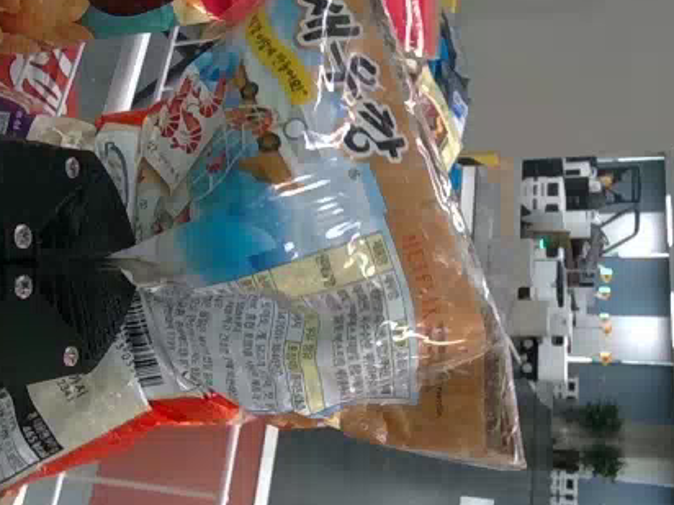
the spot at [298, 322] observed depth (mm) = 134
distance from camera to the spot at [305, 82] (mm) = 134
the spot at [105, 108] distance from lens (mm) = 325
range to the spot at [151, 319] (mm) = 145
